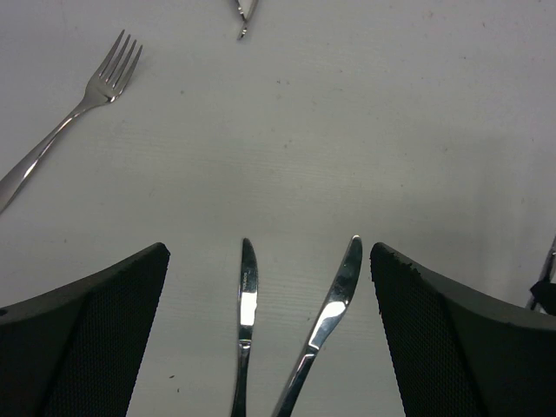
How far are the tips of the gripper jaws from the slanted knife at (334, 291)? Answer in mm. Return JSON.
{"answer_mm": 183}
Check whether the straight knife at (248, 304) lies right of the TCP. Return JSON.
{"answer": false}
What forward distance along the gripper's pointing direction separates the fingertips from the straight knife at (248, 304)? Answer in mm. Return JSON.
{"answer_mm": 59}
